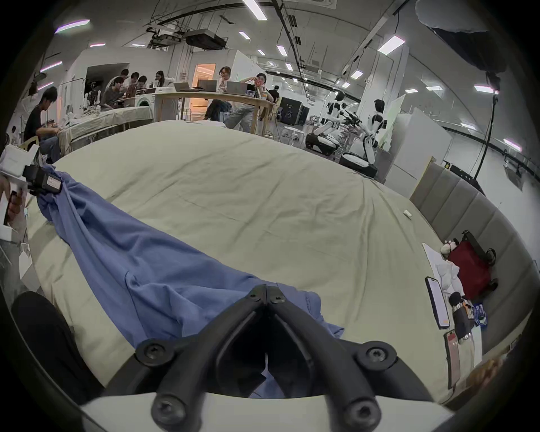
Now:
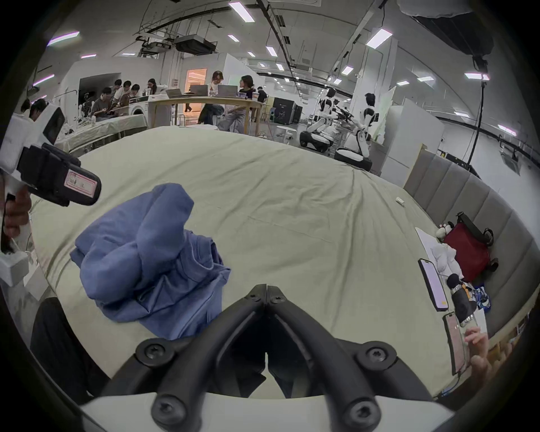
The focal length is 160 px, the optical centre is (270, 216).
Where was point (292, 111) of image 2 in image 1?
[299, 112]
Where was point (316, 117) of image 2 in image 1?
[324, 120]
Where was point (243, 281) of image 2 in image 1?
hidden
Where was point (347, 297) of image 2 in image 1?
[362, 319]
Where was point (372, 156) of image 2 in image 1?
[377, 163]
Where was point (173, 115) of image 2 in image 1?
[179, 109]
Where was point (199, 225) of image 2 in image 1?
[213, 239]
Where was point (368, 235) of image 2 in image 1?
[380, 252]
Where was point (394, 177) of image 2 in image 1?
[400, 186]
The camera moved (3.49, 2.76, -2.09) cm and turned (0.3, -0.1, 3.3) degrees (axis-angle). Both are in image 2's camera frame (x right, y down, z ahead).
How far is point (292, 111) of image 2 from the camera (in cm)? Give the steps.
In image 1: (299, 112)
Lens distortion: too large to triangulate
Depth ≈ 666.4 cm
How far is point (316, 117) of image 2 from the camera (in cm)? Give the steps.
In image 1: (324, 120)
Lens distortion: too large to triangulate
Depth ≈ 311.7 cm
